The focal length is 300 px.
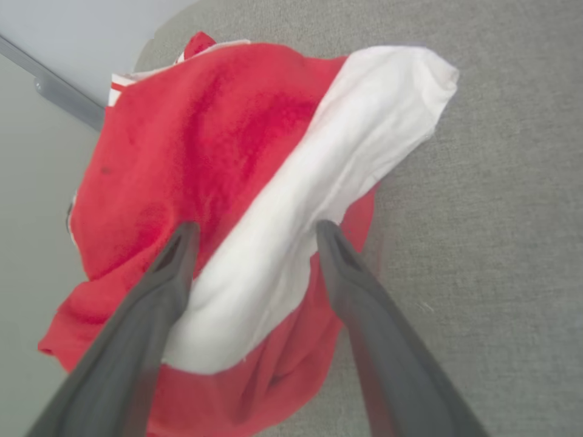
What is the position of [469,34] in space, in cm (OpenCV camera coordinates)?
(10.0, -10.4, 16.6)

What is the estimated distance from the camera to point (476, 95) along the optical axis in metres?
0.155

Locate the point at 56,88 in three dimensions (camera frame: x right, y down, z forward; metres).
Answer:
(-0.414, -0.230, 0.476)

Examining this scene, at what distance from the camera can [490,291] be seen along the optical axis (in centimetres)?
13.2

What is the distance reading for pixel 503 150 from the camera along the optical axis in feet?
0.473

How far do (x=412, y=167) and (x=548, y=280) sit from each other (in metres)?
0.074

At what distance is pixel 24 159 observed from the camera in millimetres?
421

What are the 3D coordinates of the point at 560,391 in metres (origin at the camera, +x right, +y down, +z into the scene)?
(0.105, 0.068, 0.117)

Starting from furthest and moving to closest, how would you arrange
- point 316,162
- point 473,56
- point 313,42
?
point 313,42, point 473,56, point 316,162

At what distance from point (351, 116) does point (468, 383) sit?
0.393 feet

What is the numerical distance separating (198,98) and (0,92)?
0.503 metres

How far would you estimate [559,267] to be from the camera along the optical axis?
127 mm

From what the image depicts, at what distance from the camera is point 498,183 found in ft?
0.464

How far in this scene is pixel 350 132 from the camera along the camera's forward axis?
0.363 feet

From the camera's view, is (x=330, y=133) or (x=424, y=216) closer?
(x=330, y=133)

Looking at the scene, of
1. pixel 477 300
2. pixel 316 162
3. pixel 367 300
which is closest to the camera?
pixel 367 300

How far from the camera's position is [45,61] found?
1.573ft

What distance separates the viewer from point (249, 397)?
0.336 ft

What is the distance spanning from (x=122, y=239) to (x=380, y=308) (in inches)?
3.46

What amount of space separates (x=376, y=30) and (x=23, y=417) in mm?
633

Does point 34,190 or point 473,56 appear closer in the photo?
point 473,56

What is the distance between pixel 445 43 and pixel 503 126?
61 millimetres

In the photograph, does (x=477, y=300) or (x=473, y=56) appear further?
(x=473, y=56)
